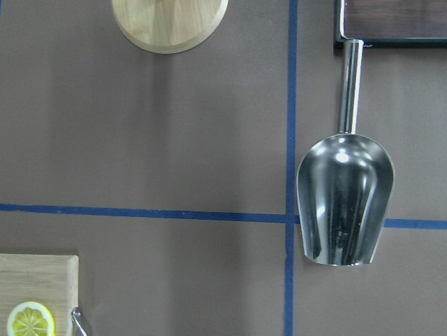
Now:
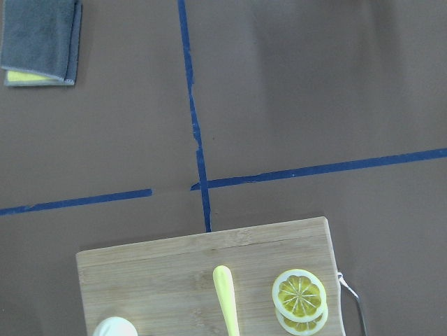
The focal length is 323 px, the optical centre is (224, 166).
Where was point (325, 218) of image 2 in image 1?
[75, 257]
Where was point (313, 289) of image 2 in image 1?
[43, 323]
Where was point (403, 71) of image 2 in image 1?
[167, 134]
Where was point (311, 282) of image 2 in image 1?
[43, 316]
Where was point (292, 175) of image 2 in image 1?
[58, 211]
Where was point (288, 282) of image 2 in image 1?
[23, 313]
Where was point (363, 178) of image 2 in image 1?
[116, 226]
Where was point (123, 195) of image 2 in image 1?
out of view
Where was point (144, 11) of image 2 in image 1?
out of view
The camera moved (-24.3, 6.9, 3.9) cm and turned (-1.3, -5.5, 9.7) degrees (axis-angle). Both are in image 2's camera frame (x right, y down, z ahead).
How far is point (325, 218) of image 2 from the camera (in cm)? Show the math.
In image 1: (75, 257)
Lens distortion: small
Corrected for the turn = (75, 257) rotated by (1.3, 5.5, -9.7) degrees = (128, 266)
Disparity in x = 128 - 325 = -197 px
Pixels from centre = 128 - 224 = -96 px
Depth = (focal length * move right - pixels from centre * move ahead) / disparity = (323 * (-24.3) - (-96) * 3.9) / (-197) = (-7848.9 - (-374.4)) / (-197) = -7474.5 / (-197) = 37.9 cm
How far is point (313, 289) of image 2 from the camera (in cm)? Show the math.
In image 1: (43, 323)
Lens distortion: small
Corrected for the turn = (43, 323) rotated by (1.3, 5.5, -9.7) degrees = (110, 332)
Disparity in x = 110 - 313 = -203 px
Pixels from centre = 110 - 224 = -114 px
Depth = (focal length * move right - pixels from centre * move ahead) / disparity = (323 * (-24.3) - (-114) * 3.9) / (-203) = (-7848.9 - (-444.6)) / (-203) = -7404.3 / (-203) = 36.5 cm
